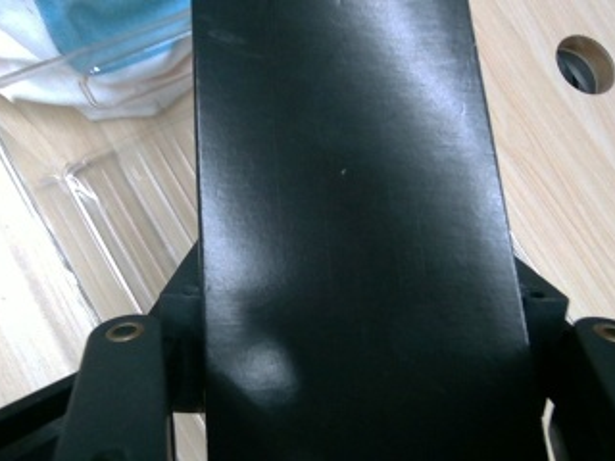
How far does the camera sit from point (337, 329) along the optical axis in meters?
0.068

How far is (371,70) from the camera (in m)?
0.076

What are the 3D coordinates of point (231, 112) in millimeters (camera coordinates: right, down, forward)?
(-13, -21, 74)

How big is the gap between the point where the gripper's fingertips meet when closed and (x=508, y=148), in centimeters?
21.5

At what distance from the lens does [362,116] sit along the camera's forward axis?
75 millimetres

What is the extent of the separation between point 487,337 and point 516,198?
22.9 cm

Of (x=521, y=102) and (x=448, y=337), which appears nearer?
(x=448, y=337)

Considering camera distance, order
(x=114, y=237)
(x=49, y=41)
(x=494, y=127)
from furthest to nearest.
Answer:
1. (x=494, y=127)
2. (x=114, y=237)
3. (x=49, y=41)

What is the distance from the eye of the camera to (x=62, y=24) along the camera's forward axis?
0.554 ft

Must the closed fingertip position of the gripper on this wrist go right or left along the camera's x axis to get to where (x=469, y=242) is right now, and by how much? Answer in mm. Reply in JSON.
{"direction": "right", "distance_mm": 20}

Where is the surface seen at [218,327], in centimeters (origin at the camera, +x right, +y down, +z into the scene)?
(-1.5, 1.6, 6.8)

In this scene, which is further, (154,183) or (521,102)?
(521,102)

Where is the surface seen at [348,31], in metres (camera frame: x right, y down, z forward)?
(0.008, -0.037, 0.077)

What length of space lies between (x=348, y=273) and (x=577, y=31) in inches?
13.77

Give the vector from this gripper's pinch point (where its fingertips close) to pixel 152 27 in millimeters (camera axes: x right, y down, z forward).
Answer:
(-79, -99, 77)

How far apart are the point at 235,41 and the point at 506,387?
0.076 metres

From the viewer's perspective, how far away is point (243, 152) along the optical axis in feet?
0.240

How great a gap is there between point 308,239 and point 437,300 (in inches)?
0.93

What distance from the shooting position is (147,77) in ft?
0.645

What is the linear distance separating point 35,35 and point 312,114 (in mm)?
167

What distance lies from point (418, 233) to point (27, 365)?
21.0 centimetres

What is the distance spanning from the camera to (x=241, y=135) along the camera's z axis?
74mm

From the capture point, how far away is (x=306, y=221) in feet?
0.234

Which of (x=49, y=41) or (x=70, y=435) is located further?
(x=49, y=41)

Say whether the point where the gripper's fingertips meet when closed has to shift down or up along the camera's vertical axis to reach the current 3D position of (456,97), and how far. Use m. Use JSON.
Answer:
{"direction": "up", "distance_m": 0.031}

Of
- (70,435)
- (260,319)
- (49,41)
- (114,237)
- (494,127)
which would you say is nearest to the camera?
(70,435)

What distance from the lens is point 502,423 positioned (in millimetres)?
66
